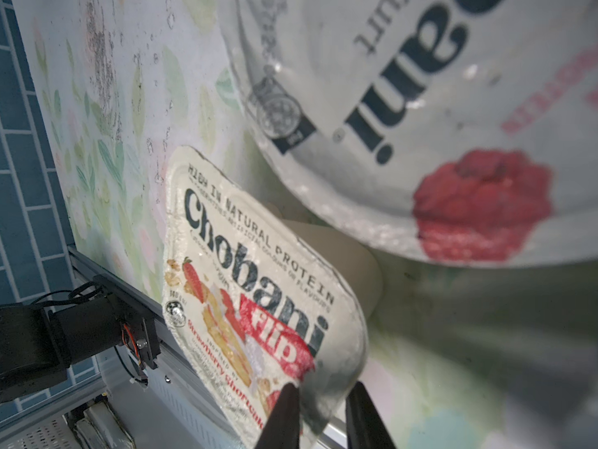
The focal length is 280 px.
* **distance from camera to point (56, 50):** 353 mm.
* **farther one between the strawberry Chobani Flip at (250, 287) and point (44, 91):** Point (44, 91).
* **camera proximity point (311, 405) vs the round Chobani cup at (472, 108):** The round Chobani cup at (472, 108).
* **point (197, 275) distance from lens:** 125 mm.
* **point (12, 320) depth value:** 302 mm.
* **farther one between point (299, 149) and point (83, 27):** Point (83, 27).
